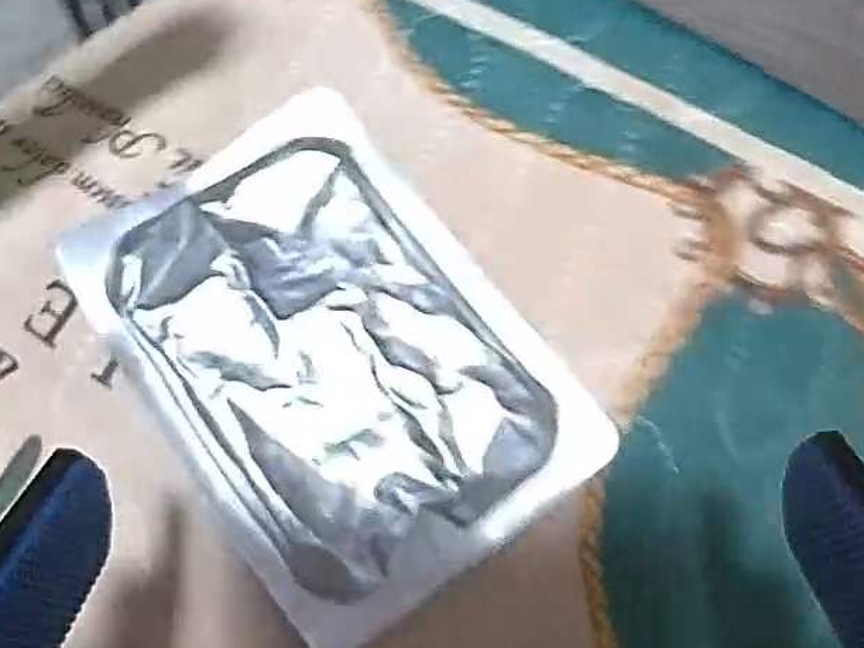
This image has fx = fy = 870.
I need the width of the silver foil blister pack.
around 0.070 meters
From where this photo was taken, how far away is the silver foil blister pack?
around 0.165 meters
